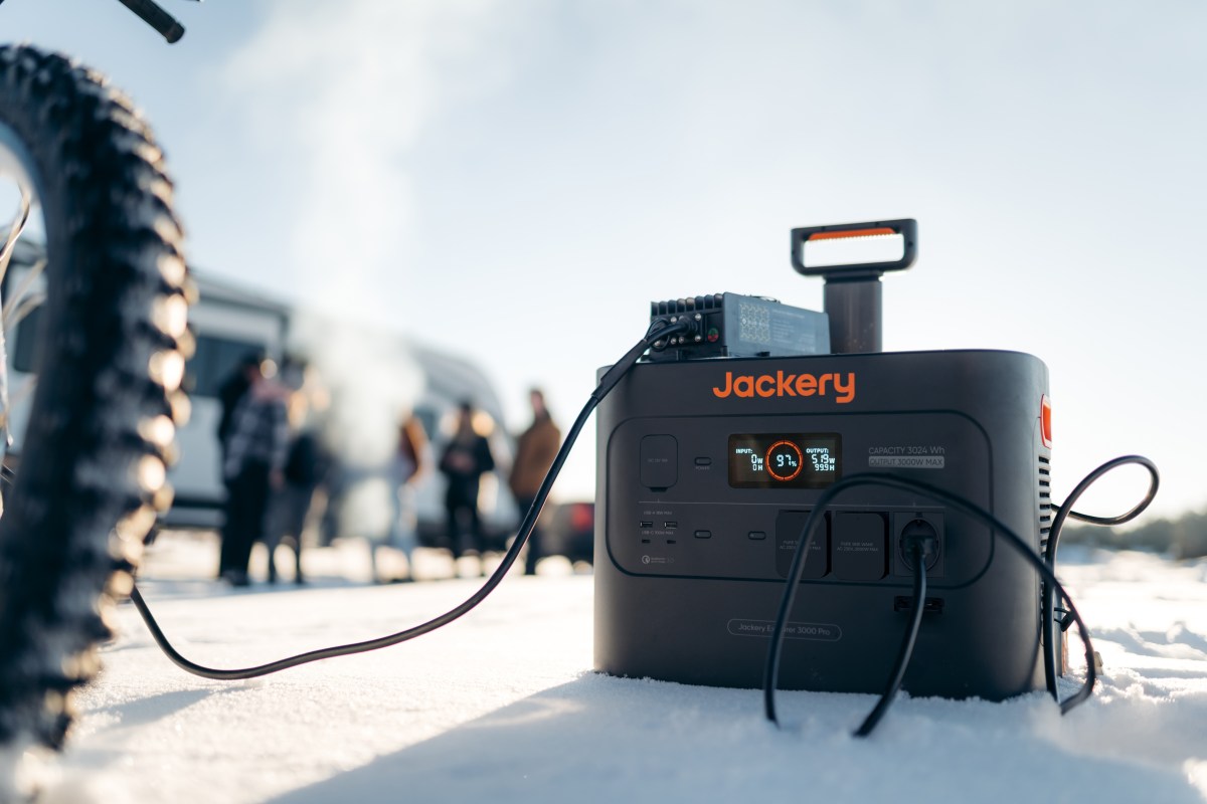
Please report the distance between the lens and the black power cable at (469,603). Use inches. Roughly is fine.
50

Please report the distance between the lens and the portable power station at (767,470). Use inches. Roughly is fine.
51

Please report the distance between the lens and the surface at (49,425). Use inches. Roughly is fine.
38

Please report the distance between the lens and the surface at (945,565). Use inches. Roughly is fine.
49

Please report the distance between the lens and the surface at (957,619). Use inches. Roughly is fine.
49

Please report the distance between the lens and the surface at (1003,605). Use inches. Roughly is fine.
49

